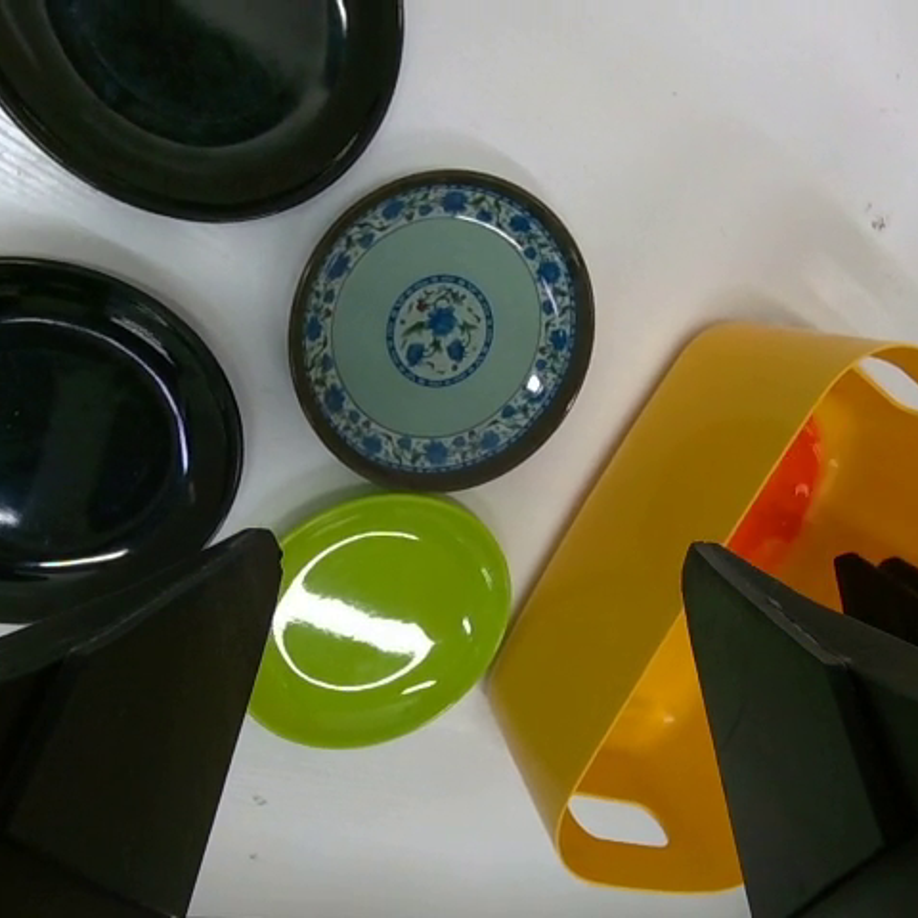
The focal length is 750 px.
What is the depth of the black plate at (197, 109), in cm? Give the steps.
True span ≈ 13.1 cm
Edge pixels: (6, 109), (385, 109)
Span in pixels = 385 - 6 = 379 px
Distance = focal length * true span / span in pixels = 750 * 13.1 / 379 = 25.9 cm
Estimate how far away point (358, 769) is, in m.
0.438
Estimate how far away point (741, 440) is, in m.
0.344
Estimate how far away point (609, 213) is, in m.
0.377
